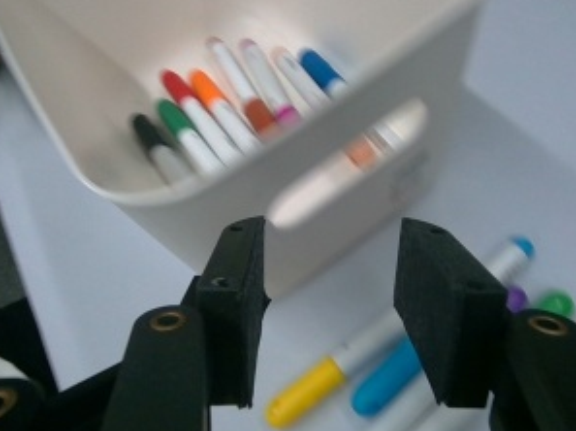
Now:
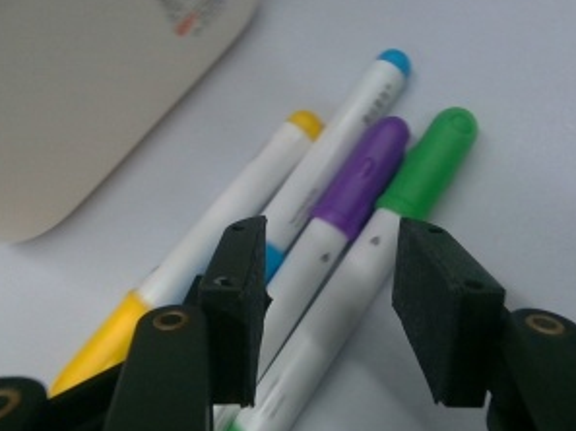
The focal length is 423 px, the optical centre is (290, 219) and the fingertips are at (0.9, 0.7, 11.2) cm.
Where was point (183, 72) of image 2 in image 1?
[379, 218]
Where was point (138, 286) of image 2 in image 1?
[334, 355]
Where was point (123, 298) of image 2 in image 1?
[320, 359]
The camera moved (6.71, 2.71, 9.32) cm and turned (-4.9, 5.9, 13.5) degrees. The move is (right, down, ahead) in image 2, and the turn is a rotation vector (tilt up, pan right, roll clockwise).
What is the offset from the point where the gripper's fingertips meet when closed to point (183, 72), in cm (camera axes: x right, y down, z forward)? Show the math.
Match in image 1: (379, 218)
Lens distortion: small
Corrected for the turn = (379, 218) rotated by (4.9, -5.9, -13.5) degrees = (328, 167)
Parallax in x = 328 - 183 = 145 px
Pixels from centre = 328 - 290 = 38 px
Depth = (focal length * move right - pixels from centre * move ahead) / parallax = (423 * 6.71 - 38 * 9.32) / 145 = (2838.33 - 354.16) / 145 = 2484.17 / 145 = 17.1 cm
Right of the camera = (x - centre x) * depth / focal length = (183 - 290) * 17.1 / 423 = -4.3 cm
Down from the camera = (y - centre y) * depth / focal length = (72 - 219) * 17.1 / 423 = -5.9 cm
From the fingertips = (right, down, depth) - fingertips = (-4.3, -5.9, 17.1) - (0.9, 0.7, 11.2) = (-5.2, -6.6, 5.9) cm
If I closed now, would that point be between the fingertips? no
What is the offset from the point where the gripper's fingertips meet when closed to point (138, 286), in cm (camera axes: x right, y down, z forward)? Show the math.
Match in image 1: (334, 355)
Lens distortion: small
Corrected for the turn = (334, 355) rotated by (4.9, -5.9, -13.5) degrees = (316, 307)
Parallax in x = 316 - 138 = 178 px
Pixels from centre = 316 - 290 = 26 px
Depth = (focal length * move right - pixels from centre * move ahead) / parallax = (423 * 6.71 - 26 * 9.32) / 178 = (2838.33 - 242.32) / 178 = 2596.01 / 178 = 14.6 cm
Right of the camera = (x - centre x) * depth / focal length = (138 - 290) * 14.6 / 423 = -5.2 cm
Down from the camera = (y - centre y) * depth / focal length = (286 - 219) * 14.6 / 423 = 2.3 cm
From the fingertips = (right, down, depth) - fingertips = (-5.2, 2.3, 14.6) - (0.9, 0.7, 11.2) = (-6.1, 1.6, 3.4) cm
If I closed now, would that point be between the fingertips? no
